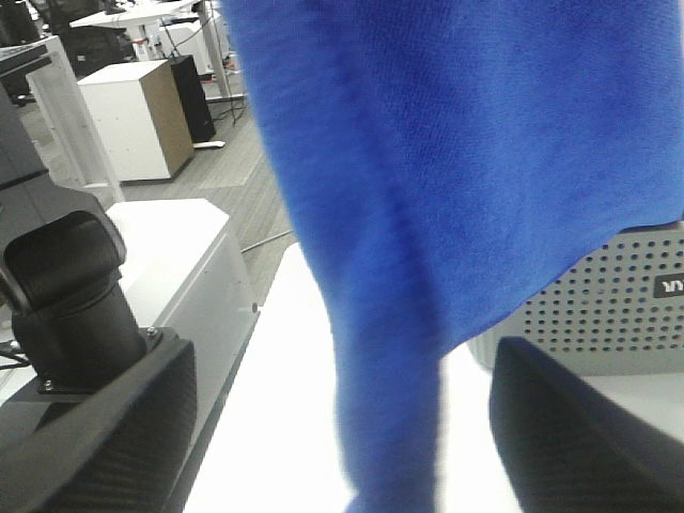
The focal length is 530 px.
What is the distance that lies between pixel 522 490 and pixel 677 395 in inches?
16.12

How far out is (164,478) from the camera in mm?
100

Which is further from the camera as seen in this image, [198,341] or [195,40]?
[195,40]

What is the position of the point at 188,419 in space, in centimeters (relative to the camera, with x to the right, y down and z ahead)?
(-3.2, 3.8, 11.2)

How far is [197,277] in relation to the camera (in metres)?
1.184

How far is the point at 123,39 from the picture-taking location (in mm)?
2555

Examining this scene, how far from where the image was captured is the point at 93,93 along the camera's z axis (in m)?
2.275

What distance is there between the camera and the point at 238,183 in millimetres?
2317

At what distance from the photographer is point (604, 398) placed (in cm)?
9.1

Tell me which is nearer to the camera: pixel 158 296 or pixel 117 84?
pixel 158 296

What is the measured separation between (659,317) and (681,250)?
64mm

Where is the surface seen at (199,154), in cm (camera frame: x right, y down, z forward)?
(-71.4, -41.8, 268.0)

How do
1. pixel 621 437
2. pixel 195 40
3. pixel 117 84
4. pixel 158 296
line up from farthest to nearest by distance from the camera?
pixel 195 40 > pixel 117 84 > pixel 158 296 > pixel 621 437

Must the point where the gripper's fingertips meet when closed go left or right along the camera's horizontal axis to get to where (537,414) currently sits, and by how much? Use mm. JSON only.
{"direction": "right", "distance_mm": 35}

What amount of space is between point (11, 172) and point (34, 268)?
73mm

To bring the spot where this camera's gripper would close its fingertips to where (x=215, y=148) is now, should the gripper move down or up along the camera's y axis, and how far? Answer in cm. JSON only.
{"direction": "up", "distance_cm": 48.7}

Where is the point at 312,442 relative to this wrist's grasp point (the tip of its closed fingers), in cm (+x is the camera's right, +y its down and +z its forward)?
(-2.5, 14.0, 32.8)

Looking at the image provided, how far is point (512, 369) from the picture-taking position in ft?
0.351

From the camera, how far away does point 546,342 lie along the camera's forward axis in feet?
1.450

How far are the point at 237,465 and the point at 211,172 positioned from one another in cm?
214.5

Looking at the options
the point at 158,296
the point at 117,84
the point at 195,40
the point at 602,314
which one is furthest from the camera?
the point at 195,40

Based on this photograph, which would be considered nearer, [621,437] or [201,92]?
[621,437]

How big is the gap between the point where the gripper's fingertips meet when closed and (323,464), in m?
0.343

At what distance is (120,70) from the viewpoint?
2403mm

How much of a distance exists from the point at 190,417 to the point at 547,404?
71mm

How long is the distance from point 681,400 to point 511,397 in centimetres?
40.8

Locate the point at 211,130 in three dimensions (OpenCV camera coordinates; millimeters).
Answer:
(-681, -557, 2787)
